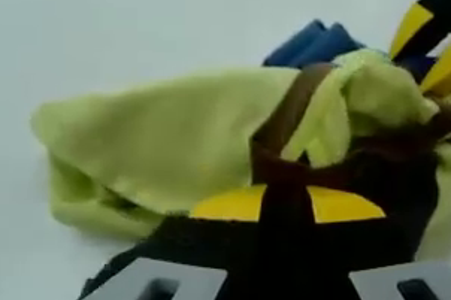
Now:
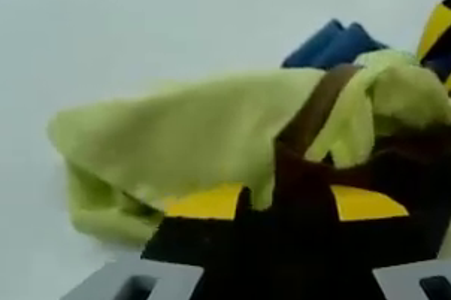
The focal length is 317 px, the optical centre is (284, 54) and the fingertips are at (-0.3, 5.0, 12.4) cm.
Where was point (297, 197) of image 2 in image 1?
[273, 197]
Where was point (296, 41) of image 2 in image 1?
[277, 40]
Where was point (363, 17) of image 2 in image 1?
[345, 18]
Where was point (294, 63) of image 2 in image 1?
[275, 62]
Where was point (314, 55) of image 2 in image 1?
[295, 55]
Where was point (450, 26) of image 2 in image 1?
[423, 25]
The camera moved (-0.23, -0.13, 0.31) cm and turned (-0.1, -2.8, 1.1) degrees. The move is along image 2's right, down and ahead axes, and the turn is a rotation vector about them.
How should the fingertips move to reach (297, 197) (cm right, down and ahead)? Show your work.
Match in image 1: (273, 197)
Lens distortion: too large to triangulate
Depth ≈ 10.6 cm
Right of the camera ≈ 0.5 cm
Down from the camera ≈ 5.2 cm
From the fingertips = (right, down, depth) - fingertips = (0.5, 5.2, 10.6) - (-0.3, 5.0, 12.4) = (0.8, 0.2, -1.8) cm
Is that point where the fingertips would close? yes
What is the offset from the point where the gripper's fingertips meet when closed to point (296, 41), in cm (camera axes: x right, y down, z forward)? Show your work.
Match in image 1: (277, 40)
Lens distortion: small
Corrected for the turn = (277, 40) rotated by (0.1, 2.8, -1.1) degrees = (292, 39)
Parallax in x = 292 - 296 = -4 px, too small to triangulate
Depth ≈ 23.7 cm
Right of the camera = (x - centre x) × depth / focal length = (296 - 284) × 23.7 / 317 = 0.9 cm
Down from the camera = (y - centre y) × depth / focal length = (41 - 54) × 23.7 / 317 = -1.0 cm
From the fingertips = (right, down, depth) - fingertips = (0.9, -1.0, 23.7) - (-0.3, 5.0, 12.4) = (1.2, -6.0, 11.3) cm
Is that point where the fingertips would close? no
